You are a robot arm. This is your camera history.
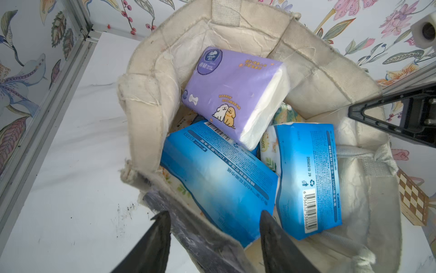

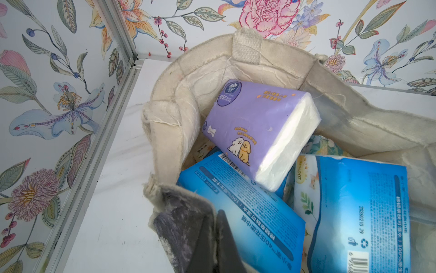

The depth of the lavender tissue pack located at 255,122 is 17.3 centimetres.
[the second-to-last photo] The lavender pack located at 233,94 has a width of 11.9 centimetres.
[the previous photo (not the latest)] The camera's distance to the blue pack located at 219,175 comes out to 15.2 centimetres.
